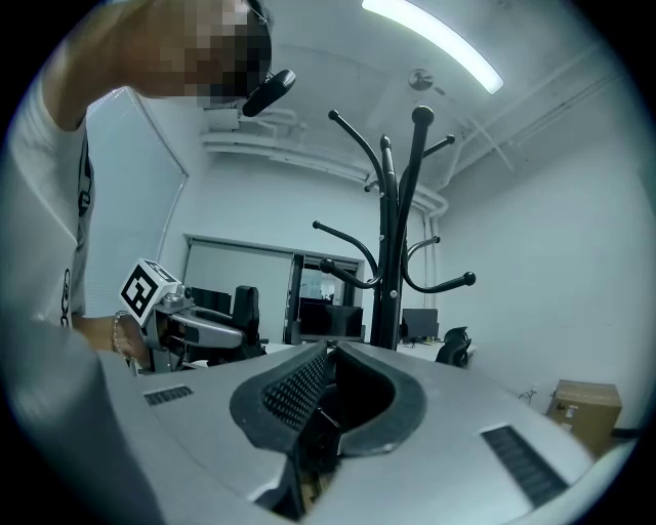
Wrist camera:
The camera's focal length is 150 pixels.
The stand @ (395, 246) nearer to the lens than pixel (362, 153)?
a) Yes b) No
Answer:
a) Yes
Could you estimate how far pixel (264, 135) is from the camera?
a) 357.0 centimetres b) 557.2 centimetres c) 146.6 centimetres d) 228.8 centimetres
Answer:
c) 146.6 centimetres
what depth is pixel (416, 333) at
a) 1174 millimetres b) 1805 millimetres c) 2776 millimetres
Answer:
b) 1805 millimetres
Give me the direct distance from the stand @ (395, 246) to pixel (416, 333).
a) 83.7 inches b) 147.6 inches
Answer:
a) 83.7 inches
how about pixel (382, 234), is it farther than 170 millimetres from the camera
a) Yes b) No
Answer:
a) Yes
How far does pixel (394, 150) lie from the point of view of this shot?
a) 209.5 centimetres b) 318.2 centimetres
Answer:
a) 209.5 centimetres
